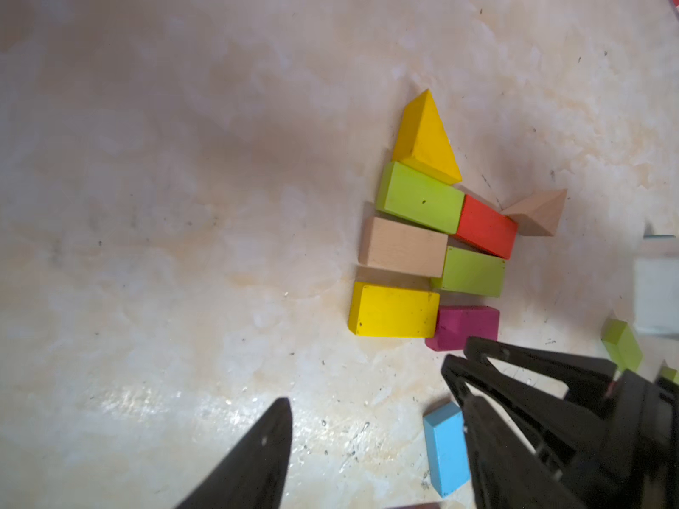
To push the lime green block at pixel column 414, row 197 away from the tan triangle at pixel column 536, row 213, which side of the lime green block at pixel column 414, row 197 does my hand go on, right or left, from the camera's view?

Right

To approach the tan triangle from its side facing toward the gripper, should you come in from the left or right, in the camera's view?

Left

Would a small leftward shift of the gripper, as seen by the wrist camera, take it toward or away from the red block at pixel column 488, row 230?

Away from

